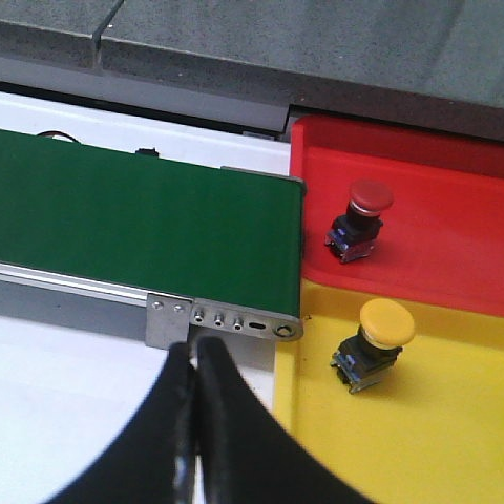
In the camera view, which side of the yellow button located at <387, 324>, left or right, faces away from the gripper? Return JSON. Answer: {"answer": "right"}
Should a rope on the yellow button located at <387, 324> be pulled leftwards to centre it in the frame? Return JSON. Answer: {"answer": "yes"}
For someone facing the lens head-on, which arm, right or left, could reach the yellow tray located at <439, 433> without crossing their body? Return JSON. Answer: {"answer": "left"}
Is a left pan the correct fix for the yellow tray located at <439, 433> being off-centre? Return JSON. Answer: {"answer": "no"}
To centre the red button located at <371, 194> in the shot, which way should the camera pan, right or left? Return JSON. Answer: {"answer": "right"}
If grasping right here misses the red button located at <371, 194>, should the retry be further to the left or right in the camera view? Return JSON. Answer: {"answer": "right"}
